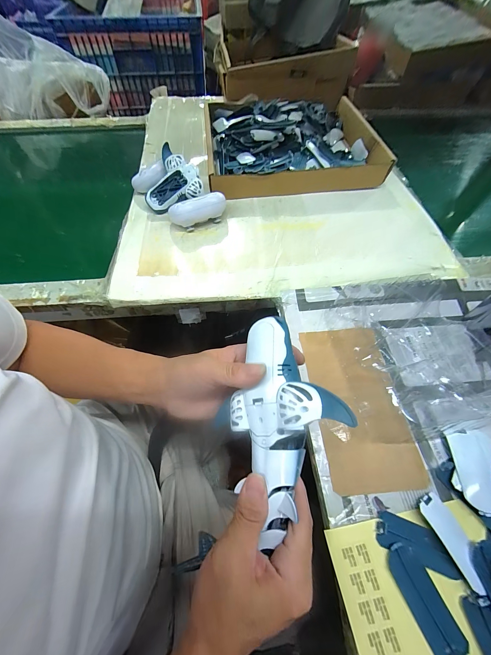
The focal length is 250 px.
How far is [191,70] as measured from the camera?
1.22 m

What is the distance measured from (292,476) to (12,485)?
0.20m

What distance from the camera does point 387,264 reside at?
45.8cm

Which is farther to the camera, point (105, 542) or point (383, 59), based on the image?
point (383, 59)

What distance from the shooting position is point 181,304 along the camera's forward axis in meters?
0.42

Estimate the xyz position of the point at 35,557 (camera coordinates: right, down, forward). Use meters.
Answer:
(-0.134, 0.146, 0.154)

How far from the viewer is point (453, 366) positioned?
37.4 centimetres

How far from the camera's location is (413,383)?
356 millimetres

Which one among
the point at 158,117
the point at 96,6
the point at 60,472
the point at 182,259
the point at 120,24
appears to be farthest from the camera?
the point at 96,6

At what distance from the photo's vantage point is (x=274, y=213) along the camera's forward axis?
1.766 ft

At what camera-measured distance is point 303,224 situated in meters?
0.52

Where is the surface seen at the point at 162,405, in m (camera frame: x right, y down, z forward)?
(-0.095, 0.088, 0.281)

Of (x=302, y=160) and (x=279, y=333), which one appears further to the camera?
(x=302, y=160)

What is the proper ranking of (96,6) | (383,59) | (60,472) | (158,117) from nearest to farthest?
(60,472) → (158,117) → (383,59) → (96,6)

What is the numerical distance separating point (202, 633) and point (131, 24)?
6.171 feet

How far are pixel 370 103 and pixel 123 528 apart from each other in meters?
1.20

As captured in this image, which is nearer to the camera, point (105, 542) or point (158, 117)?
point (105, 542)

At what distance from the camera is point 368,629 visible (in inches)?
9.15

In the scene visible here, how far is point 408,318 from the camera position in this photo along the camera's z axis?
15.96 inches

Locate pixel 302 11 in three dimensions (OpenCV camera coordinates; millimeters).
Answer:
(180, -1017, 843)

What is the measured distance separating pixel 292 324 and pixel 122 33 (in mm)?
1617

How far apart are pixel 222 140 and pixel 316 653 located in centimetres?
139.6

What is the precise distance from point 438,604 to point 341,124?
923 mm
